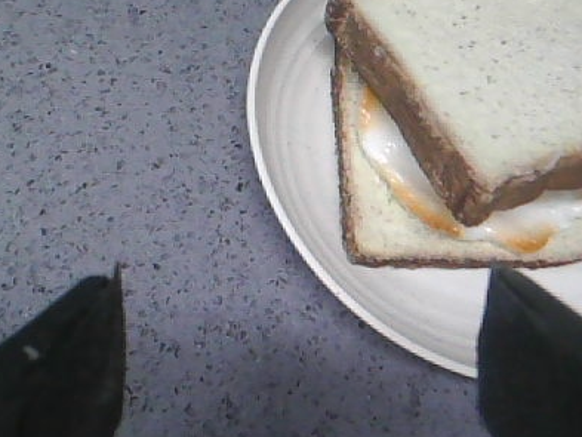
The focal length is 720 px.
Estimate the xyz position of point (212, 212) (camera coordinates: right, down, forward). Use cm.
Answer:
(-2.9, -0.2, 27.3)

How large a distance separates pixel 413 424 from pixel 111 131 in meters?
0.153

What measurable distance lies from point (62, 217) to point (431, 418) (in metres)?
0.147

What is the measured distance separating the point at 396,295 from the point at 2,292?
0.136 meters

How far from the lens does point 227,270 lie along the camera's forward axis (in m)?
0.266

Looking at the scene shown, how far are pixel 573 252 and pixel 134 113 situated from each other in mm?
177

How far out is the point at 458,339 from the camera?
264 mm

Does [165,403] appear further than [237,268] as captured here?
No

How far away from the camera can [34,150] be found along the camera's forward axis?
269mm

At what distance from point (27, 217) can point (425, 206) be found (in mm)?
142

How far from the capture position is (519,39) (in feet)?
0.908

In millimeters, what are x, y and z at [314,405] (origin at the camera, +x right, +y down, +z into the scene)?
(8, 63, 254)

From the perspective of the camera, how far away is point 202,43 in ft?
0.989

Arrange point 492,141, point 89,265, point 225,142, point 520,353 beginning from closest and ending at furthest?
point 520,353 < point 492,141 < point 89,265 < point 225,142

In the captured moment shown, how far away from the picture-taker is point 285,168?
27.5 centimetres

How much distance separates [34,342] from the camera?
0.089 metres

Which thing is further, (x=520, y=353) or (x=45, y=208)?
(x=45, y=208)

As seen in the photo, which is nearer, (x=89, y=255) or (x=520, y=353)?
(x=520, y=353)

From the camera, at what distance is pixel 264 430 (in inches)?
9.74

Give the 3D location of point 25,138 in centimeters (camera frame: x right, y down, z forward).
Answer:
(-9.8, -3.0, 27.0)

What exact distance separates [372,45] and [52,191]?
0.127 meters

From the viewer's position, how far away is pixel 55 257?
25.6 centimetres

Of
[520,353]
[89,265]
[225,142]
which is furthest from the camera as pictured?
[225,142]
